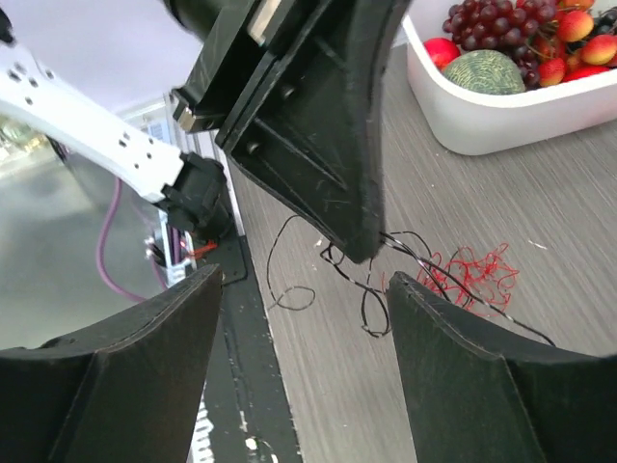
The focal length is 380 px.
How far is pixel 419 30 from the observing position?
581 millimetres

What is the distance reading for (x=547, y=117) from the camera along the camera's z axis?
0.469 meters

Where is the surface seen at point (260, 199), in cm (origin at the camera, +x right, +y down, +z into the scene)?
(-7.7, -5.0, 59.0)

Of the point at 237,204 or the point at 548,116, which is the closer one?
the point at 548,116

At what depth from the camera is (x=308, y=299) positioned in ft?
1.683

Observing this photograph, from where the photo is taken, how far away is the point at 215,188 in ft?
1.544

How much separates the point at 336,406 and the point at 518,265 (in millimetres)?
293

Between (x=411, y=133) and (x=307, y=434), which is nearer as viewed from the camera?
(x=307, y=434)

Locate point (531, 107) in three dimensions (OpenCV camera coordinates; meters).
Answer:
(0.259, -0.144, 0.436)

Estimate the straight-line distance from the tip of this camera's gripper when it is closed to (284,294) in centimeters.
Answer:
37.9

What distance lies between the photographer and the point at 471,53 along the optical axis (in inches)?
19.40

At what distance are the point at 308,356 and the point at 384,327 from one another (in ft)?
0.337

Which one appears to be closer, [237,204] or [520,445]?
[520,445]

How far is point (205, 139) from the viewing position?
656 mm

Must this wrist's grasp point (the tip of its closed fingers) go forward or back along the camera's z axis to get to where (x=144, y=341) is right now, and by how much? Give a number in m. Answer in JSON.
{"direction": "back", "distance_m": 0.069}

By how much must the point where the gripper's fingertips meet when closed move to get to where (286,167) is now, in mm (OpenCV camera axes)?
(-8, -47, 23)

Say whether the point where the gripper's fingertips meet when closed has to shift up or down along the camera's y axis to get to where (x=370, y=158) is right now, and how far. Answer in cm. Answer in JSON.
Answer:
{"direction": "up", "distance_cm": 4.8}

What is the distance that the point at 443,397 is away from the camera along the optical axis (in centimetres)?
8.8

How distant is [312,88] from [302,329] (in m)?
0.393

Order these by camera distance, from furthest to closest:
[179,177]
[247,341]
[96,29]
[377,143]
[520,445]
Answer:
1. [96,29]
2. [247,341]
3. [179,177]
4. [377,143]
5. [520,445]

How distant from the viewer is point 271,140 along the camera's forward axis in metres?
0.168

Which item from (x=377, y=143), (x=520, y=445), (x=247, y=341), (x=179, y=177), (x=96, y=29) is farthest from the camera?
(x=96, y=29)

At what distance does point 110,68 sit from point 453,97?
0.565m

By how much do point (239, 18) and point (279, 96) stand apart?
3.2 cm

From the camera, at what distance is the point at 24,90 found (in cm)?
34.7

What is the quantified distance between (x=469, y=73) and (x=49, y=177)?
2.342 feet

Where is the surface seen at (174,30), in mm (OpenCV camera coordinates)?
(-225, -331, 618)
